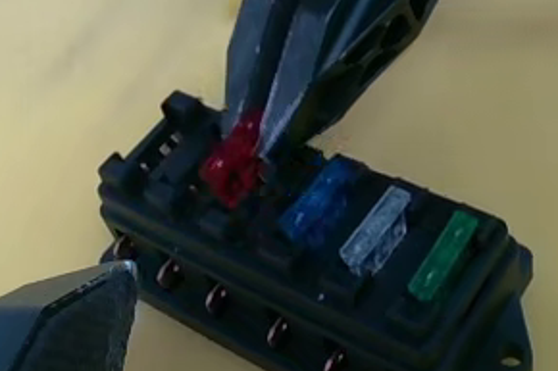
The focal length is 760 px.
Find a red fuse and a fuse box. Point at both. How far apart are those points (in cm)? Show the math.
Red fuse: pixel (233, 168), depth ≈ 15.5 cm
Fuse box: pixel (370, 289), depth ≈ 14.1 cm
Difference across the image ≈ 3.6 cm
Depth difference = 15.5 - 14.1 = 1.4 cm
Distance = sqrt(difference across the image^2 + depth difference^2) = sqrt(3.6^2 + 1.4^2) = 3.9 cm
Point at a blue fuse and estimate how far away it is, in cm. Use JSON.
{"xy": [310, 218], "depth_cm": 14.5}
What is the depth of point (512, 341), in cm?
14.9
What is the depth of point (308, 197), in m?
0.15
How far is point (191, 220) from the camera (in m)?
0.16
